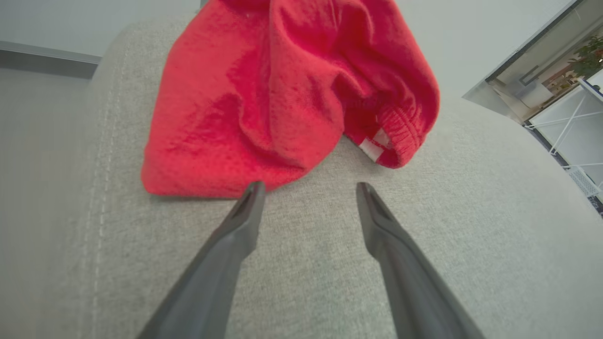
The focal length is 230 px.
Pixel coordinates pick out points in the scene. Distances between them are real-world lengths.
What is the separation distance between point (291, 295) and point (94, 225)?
10.6 cm

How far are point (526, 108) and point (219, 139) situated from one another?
14.673 feet

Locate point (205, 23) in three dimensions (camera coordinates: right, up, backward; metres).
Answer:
(-0.051, 0.078, -0.122)

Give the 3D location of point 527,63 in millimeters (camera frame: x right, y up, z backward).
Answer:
(2989, 1381, -2915)

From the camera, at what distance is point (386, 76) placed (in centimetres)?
13.4

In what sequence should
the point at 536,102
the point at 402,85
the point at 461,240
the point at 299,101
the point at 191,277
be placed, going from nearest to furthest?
the point at 191,277, the point at 299,101, the point at 402,85, the point at 461,240, the point at 536,102

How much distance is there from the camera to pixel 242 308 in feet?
0.34

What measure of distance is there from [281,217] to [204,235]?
0.04 m

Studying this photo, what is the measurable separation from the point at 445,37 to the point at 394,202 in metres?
0.75

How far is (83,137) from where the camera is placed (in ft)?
0.51

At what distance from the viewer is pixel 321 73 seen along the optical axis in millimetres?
105

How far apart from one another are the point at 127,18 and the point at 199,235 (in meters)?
0.54

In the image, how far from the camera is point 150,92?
160mm

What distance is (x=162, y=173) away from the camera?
4.26 inches

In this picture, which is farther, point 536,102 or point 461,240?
point 536,102

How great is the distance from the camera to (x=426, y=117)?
0.14 m

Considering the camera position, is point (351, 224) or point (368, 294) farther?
point (351, 224)

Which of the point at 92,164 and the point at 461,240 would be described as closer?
the point at 92,164

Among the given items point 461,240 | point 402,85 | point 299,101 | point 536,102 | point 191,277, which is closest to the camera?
point 191,277

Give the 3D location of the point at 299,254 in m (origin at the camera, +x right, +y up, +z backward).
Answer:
(-0.001, -0.046, -0.122)

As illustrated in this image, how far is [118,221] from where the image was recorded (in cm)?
11.5

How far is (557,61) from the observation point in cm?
294.6

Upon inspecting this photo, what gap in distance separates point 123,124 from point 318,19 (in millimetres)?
135
